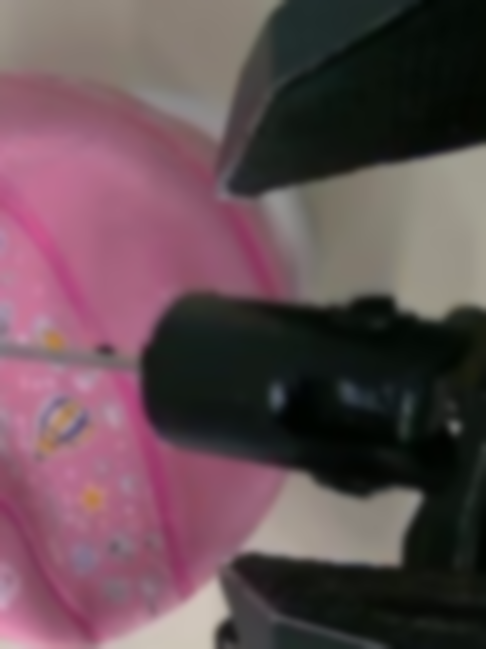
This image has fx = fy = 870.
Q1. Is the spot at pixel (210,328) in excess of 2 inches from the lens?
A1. yes

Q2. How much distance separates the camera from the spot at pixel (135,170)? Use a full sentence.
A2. Along the camera's viewing axis, the spot at pixel (135,170) is 9.0 inches out.

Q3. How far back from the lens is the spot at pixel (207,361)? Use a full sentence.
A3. The z-distance from the camera to the spot at pixel (207,361) is 3.7 inches.

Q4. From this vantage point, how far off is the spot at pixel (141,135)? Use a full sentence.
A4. The z-distance from the camera to the spot at pixel (141,135) is 9.1 inches.

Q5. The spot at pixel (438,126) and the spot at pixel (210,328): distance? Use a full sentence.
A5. A straight line from the spot at pixel (438,126) to the spot at pixel (210,328) would be 1.2 inches long.

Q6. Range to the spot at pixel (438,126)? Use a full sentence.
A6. The camera is separated from the spot at pixel (438,126) by 3.6 inches.

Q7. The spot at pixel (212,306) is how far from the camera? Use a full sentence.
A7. In this image, the depth of the spot at pixel (212,306) is roughly 3.8 inches.

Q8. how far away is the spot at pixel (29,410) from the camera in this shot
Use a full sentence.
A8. The spot at pixel (29,410) is at a depth of 10.9 inches.

